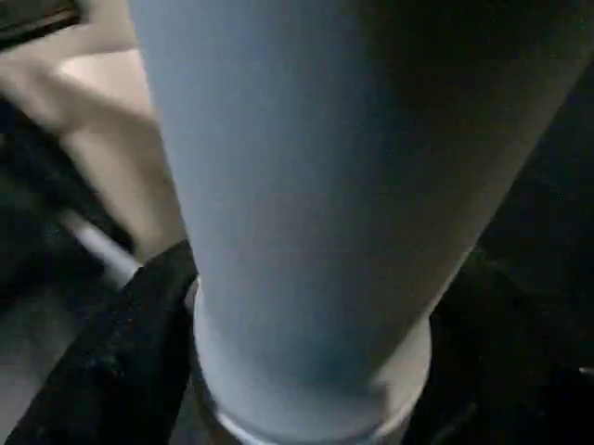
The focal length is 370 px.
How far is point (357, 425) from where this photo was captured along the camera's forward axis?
7.1cm

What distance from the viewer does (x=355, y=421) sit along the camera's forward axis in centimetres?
7.1

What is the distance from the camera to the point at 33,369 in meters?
0.150

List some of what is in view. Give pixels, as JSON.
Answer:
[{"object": "pale tube", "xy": [306, 185]}]
